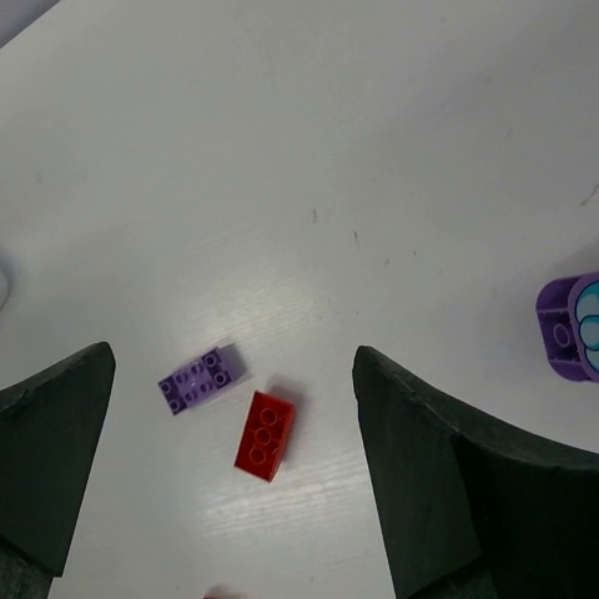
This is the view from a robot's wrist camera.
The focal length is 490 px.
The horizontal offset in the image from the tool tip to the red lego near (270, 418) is 2cm to the right.
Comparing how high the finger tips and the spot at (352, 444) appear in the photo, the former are higher.
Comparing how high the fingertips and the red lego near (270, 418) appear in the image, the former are higher.
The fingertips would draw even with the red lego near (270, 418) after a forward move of 9cm.
